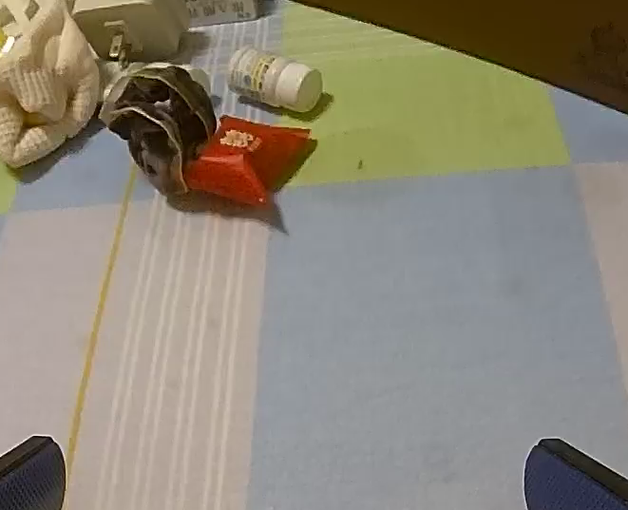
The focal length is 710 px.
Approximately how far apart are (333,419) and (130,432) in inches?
3.23

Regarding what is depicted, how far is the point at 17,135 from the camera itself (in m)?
0.366

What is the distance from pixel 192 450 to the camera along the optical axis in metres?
0.267

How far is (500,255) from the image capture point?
0.305m

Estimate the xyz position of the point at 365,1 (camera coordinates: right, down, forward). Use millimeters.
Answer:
(31, -152, 407)

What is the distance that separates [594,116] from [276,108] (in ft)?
0.559

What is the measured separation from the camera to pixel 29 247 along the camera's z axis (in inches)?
13.54

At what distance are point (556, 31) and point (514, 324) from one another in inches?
6.19

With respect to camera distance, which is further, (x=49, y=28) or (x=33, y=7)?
(x=33, y=7)

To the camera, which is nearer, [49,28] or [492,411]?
[492,411]

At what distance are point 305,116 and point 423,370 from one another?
16.2 cm

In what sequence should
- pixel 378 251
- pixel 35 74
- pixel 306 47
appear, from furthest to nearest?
pixel 306 47
pixel 35 74
pixel 378 251

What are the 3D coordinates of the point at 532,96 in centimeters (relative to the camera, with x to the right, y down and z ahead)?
(11.7, -8.5, 36.3)

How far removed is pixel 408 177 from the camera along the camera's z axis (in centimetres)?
34.0

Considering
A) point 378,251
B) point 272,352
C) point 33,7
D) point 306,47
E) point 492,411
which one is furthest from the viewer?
point 33,7

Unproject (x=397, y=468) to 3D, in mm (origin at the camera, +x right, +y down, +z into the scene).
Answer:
(31, 79, 253)

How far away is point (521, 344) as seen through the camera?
277mm

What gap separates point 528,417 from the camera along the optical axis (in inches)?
10.16

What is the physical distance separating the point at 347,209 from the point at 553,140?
0.112m

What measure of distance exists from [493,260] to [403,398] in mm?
76

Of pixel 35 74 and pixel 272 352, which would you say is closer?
pixel 272 352

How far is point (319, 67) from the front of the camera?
1.311 feet

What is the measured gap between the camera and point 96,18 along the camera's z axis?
0.393 m
